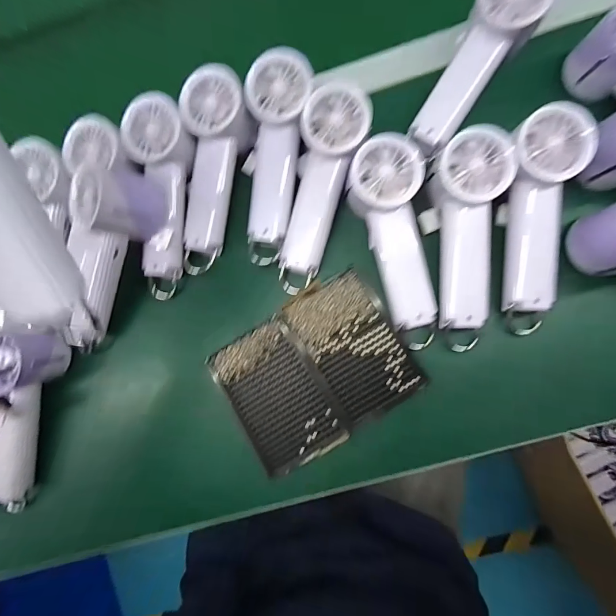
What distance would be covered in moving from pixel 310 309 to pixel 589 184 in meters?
0.294

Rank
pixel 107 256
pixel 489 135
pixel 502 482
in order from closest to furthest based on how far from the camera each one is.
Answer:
pixel 489 135 → pixel 107 256 → pixel 502 482

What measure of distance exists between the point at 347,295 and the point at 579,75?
0.314 meters

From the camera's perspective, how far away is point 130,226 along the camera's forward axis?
33.3 cm

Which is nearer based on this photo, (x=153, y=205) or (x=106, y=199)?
(x=106, y=199)

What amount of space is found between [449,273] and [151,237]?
303mm

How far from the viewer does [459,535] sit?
461mm

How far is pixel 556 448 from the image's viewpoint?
2.030 feet

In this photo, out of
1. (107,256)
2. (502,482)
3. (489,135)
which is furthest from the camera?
(502,482)

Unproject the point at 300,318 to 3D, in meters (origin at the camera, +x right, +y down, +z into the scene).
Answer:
(-0.007, 0.010, 0.345)

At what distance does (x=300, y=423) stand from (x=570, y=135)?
358 mm

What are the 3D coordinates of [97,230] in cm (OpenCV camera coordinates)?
(-19.1, -7.0, 31.0)

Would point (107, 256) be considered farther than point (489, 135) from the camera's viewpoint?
Yes

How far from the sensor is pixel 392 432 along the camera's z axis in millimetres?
417

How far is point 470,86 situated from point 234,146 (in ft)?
0.798

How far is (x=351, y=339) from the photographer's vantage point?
342mm

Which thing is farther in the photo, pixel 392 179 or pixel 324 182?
pixel 324 182

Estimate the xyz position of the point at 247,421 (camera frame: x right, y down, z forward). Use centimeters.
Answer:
(-6.1, 11.5, 34.5)

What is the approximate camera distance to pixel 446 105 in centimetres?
34.3

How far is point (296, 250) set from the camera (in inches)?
13.98

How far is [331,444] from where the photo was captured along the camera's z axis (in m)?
0.326

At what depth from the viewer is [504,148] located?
0.299 meters

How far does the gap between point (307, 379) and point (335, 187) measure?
0.196 m
